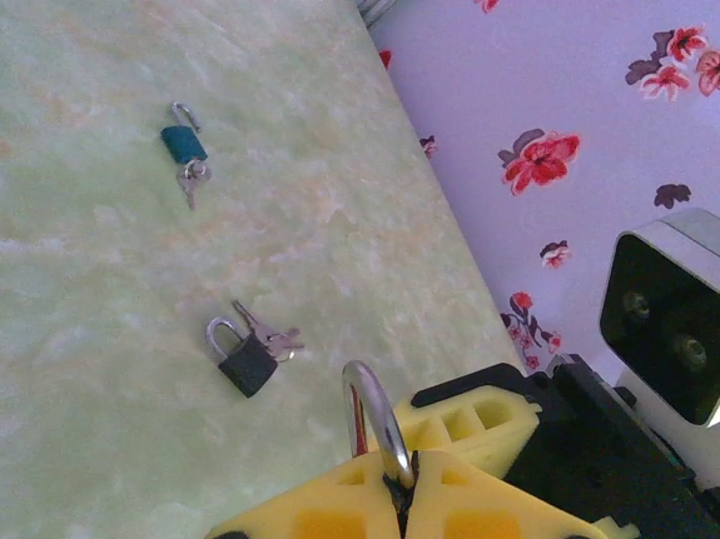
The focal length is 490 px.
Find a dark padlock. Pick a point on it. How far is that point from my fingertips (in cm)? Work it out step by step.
Where the fingertips would meet: at (405, 453), depth ≈ 9.5 cm
Dark padlock: at (247, 365), depth ≈ 30.5 cm
Forward = object depth - fingertip depth = 30.5 - 9.5 = 21.0 cm
Right of the fingertips ≈ -9.6 cm
Down from the fingertips ≈ 1.1 cm
Total distance = sqrt(forward^2 + right^2 + down^2) = sqrt(21.0^2 + (-9.6)^2 + 1.1^2) = 23.1 cm
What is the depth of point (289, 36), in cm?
55.9
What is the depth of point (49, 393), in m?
0.225
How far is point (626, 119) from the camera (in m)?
0.652
